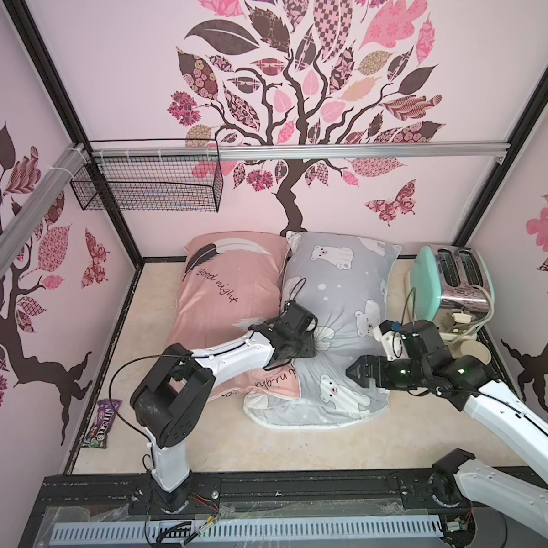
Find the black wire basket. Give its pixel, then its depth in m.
(178, 184), 0.819 m
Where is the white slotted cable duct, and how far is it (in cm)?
(212, 528), 71.3 cm
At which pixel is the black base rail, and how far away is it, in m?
(216, 495), 0.743 m
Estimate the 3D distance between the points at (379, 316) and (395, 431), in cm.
30.1
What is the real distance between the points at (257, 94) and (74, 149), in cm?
50.2
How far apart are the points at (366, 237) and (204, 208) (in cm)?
56.4
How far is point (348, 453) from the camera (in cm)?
82.1
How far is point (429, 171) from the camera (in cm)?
104.5
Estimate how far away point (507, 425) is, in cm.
48.0
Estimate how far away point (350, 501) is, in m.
0.742
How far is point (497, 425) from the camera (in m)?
0.494
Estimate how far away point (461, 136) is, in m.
0.965
